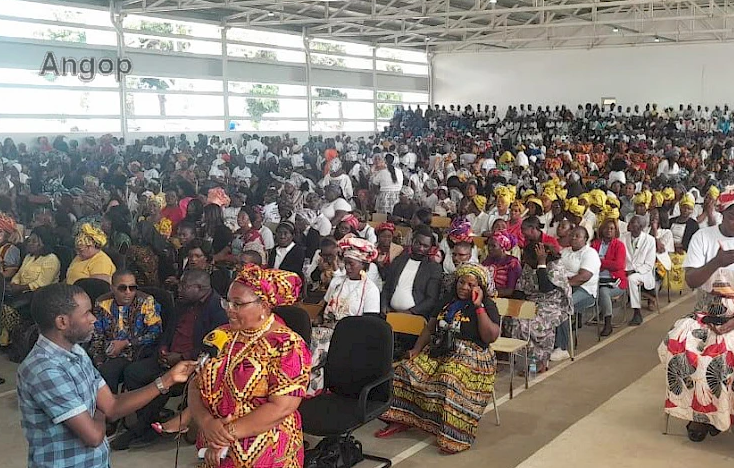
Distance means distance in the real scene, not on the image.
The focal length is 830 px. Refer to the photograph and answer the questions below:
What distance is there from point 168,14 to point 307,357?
1871 cm

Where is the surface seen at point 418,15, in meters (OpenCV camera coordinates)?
(1.26, -5.32, 20.20)

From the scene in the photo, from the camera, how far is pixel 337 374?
4571mm

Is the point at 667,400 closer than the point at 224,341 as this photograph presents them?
No

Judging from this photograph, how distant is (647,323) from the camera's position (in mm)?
8052

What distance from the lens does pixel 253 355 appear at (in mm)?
2713

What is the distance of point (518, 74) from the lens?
29.4 meters

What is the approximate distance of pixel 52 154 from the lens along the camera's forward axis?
1458 centimetres

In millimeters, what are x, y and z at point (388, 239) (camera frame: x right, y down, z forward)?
(191, 49, 7330)

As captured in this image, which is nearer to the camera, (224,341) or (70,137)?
(224,341)

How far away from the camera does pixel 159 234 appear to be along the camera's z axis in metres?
7.93

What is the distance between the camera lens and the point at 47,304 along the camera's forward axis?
9.10ft

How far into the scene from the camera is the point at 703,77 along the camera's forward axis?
2635cm

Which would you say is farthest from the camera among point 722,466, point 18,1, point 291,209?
point 18,1

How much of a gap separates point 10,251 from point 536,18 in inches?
879

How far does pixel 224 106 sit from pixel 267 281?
1988 cm

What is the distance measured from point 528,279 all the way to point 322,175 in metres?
7.95

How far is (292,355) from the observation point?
2721mm

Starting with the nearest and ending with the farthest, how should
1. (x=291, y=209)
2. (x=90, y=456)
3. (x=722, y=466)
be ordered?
(x=90, y=456) < (x=722, y=466) < (x=291, y=209)

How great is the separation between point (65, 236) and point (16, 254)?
46 cm

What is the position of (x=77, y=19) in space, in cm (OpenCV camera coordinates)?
(-621, -460, 1790)

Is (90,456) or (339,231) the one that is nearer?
(90,456)

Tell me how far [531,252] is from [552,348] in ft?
2.61
